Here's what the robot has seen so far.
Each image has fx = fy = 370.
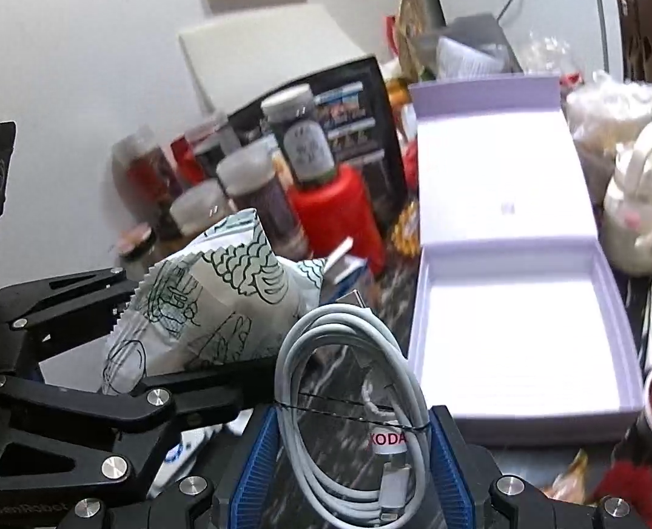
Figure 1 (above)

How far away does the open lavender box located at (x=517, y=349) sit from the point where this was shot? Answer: 34.9 centimetres.
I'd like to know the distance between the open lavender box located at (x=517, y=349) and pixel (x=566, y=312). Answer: 7.9 centimetres.
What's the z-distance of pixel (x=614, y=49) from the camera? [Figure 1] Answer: 63.2 centimetres.
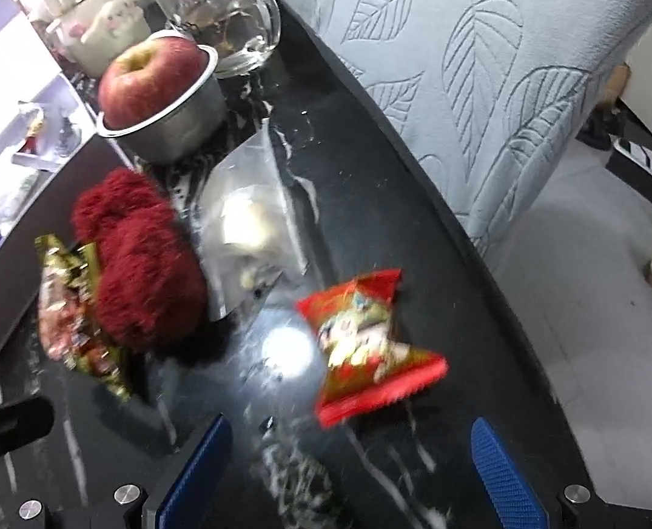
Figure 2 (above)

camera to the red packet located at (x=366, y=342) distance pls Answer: 13.6 centimetres.
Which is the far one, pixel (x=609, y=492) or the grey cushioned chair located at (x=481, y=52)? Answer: Pixel (x=609, y=492).
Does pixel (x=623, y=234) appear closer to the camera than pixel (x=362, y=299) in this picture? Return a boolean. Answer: False
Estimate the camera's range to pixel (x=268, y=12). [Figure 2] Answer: 24.4 centimetres.
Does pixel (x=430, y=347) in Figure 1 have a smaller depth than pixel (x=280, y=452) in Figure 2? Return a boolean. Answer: False
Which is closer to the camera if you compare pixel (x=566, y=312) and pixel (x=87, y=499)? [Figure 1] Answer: Pixel (x=87, y=499).
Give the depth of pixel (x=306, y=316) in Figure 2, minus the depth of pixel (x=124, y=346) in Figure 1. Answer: 6.6 centimetres.
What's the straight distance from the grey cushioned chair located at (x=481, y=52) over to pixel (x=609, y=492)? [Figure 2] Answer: 99.6 centimetres.
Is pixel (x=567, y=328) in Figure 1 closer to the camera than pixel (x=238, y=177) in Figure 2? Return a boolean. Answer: False
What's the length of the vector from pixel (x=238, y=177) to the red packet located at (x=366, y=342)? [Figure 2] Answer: 10.3 centimetres.
